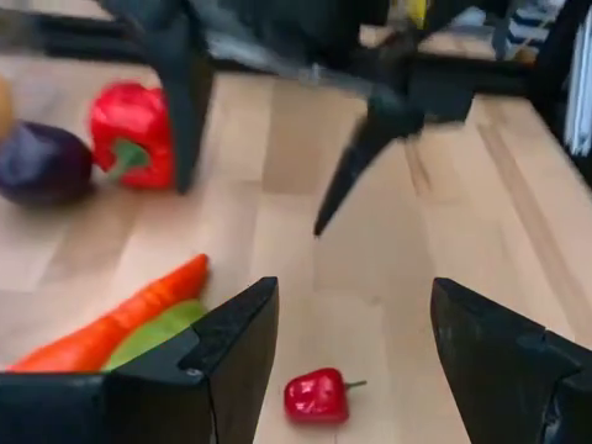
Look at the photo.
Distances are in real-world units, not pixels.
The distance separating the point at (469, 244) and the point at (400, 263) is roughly 6.6 cm.
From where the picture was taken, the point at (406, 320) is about 27.1 cm away.
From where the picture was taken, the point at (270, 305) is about 9.0 cm away.
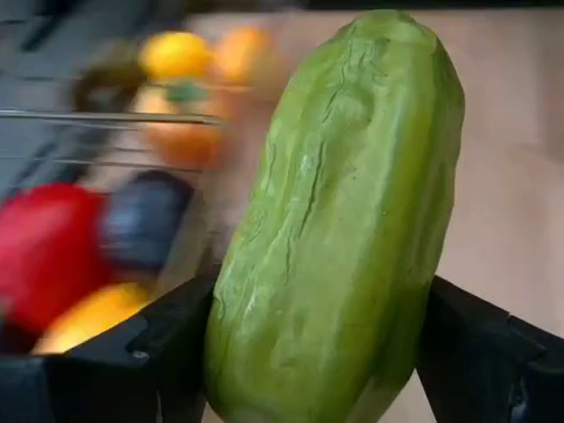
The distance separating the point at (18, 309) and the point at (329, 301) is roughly 19.4 cm.
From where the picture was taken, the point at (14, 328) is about 23.6 cm away.
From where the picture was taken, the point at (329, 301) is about 7.6 cm away.
